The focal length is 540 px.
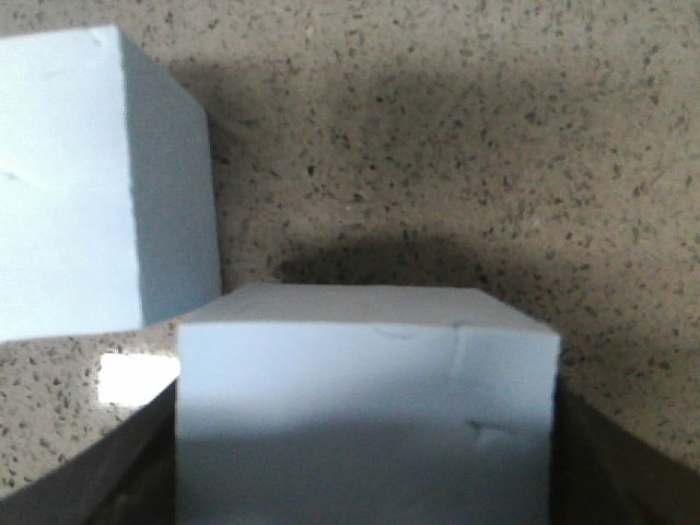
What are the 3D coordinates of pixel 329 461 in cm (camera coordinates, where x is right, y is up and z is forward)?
(-0.3, -3.4, 8.7)

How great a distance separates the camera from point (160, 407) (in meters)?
0.090

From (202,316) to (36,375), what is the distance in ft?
0.320

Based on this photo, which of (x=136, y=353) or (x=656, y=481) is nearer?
(x=656, y=481)

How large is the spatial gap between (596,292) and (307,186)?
91 millimetres

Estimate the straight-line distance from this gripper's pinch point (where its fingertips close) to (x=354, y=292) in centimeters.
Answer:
2.4

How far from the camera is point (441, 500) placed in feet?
0.285

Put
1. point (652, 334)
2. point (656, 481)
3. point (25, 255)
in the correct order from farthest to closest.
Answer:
point (652, 334) → point (25, 255) → point (656, 481)

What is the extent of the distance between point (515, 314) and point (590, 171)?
7.7 cm

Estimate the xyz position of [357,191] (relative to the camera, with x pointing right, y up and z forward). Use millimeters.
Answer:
(3, 17, 161)

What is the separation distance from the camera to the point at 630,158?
0.528 feet

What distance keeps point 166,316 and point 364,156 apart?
7.7 centimetres

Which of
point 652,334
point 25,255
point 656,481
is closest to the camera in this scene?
point 656,481

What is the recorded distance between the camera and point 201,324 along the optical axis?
88mm

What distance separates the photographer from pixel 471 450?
0.077 meters

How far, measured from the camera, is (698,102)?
0.529 feet

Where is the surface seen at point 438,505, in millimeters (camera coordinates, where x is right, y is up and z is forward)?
(15, -41, 87)

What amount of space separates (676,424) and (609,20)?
0.396ft

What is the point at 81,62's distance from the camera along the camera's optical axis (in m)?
0.103

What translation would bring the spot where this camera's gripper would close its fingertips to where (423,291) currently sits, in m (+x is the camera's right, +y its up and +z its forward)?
(0.017, 0.021, 0.019)

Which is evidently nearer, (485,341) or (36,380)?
(485,341)

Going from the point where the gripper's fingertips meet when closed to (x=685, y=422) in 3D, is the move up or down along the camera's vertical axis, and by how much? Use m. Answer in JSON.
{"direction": "down", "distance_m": 0.018}

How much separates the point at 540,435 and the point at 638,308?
3.64 inches

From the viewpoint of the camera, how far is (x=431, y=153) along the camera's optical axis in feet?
0.529

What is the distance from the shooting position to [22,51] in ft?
0.340

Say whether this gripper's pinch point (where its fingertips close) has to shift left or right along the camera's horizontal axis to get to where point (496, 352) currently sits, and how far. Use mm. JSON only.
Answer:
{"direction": "right", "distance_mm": 21}
